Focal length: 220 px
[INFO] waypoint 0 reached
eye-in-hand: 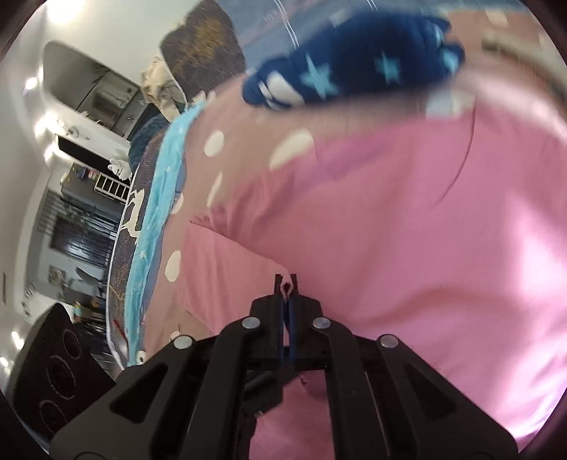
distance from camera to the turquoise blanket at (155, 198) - 591 millimetres
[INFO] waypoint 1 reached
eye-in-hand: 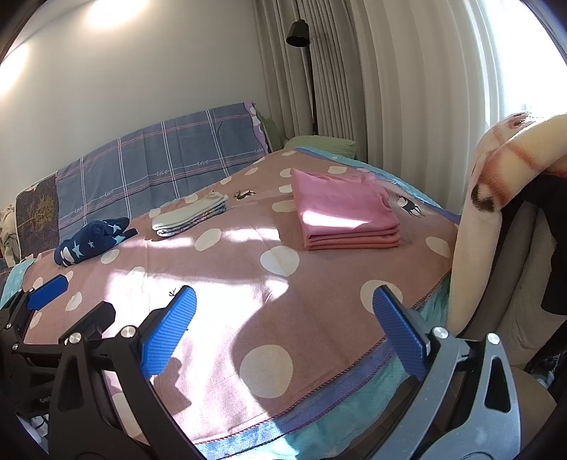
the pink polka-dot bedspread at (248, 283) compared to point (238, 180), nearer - the pink polka-dot bedspread at (248, 283)
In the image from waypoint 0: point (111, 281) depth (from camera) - 617 millimetres
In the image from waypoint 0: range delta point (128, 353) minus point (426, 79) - 265 millimetres
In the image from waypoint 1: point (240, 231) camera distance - 446 millimetres
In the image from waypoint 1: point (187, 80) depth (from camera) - 1167 millimetres
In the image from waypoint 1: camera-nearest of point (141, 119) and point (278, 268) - point (278, 268)
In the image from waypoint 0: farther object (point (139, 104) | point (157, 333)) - point (139, 104)
